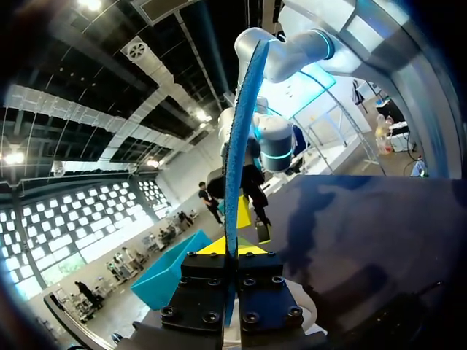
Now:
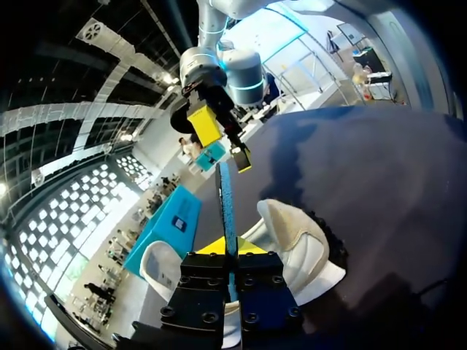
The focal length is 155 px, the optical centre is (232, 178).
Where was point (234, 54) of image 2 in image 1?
[269, 123]
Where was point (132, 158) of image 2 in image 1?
[154, 185]
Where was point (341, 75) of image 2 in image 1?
[364, 127]
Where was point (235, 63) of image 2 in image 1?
[269, 133]
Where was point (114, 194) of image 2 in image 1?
[130, 213]
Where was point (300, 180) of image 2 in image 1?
[311, 250]
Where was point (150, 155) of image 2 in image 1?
[173, 186]
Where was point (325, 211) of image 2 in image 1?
[326, 280]
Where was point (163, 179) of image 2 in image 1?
[181, 212]
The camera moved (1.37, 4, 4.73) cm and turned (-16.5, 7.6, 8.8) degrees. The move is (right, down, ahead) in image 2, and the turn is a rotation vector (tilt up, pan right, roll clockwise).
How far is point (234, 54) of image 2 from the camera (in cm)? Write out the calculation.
In image 1: (269, 123)
Lens distortion: too large to triangulate
Depth by eye ≈ 29.0 cm
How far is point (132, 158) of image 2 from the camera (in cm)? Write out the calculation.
In image 1: (154, 185)
Lens distortion: too large to triangulate
Depth by eye ≈ 779.9 cm
